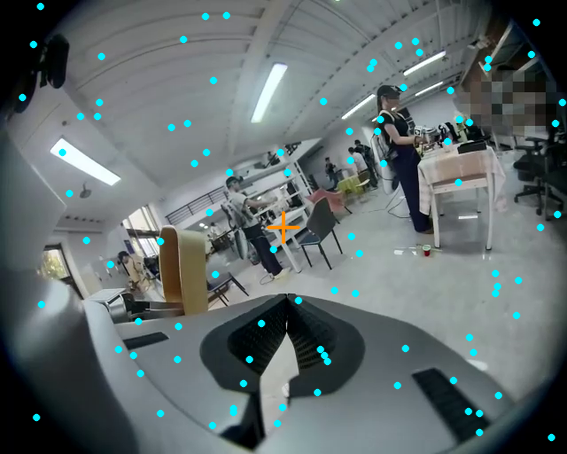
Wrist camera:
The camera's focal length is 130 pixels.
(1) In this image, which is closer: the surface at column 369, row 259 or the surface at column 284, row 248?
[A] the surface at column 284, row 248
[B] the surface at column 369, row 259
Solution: [B] the surface at column 369, row 259
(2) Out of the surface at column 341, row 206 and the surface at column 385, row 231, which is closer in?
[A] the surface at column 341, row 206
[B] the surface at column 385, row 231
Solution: [B] the surface at column 385, row 231
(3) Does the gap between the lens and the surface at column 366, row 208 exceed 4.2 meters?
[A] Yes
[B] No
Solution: [B] No
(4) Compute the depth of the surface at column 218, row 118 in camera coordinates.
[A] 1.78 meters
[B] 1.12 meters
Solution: [A] 1.78 meters
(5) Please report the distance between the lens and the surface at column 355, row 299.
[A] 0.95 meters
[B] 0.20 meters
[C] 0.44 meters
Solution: [A] 0.95 meters
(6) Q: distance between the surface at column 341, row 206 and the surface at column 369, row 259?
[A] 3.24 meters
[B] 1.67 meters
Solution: [B] 1.67 meters
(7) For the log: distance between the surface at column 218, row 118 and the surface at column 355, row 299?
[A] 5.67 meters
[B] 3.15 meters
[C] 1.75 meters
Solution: [B] 3.15 meters
